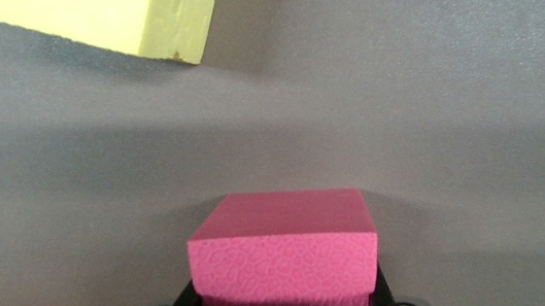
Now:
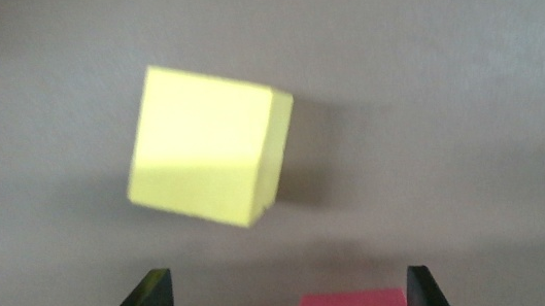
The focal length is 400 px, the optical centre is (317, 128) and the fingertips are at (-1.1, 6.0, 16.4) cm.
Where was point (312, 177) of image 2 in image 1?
[254, 39]
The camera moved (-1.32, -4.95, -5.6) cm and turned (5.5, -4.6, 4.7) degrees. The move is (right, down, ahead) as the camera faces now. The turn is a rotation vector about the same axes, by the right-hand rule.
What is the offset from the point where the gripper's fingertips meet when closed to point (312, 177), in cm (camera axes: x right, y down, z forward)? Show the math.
In image 1: (254, 39)
Lens distortion: small
Corrected for the turn = (254, 39) rotated by (-5.5, 4.6, -4.7) degrees = (282, 83)
Disparity in y = 83 - 177 = -94 px
Pixels from centre = 83 - 128 = -45 px
Depth = (focal length * move down - pixels from centre * move ahead) / disparity = (400 * (-4.95) - (-45) * (-5.6)) / (-94) = (-1980 - 252) / (-94) = -2232 / (-94) = 23.7 cm
Right of the camera = (x - centre x) * depth / focal length = (312 - 317) * 23.7 / 400 = -0.3 cm
Down from the camera = (y - centre y) * depth / focal length = (177 - 128) * 23.7 / 400 = 2.9 cm
From the fingertips = (right, down, depth) - fingertips = (-0.3, 2.9, 23.7) - (-1.1, 6.0, 16.4) = (0.8, -3.1, 7.3) cm
Would the fingertips close on that exact spot? no
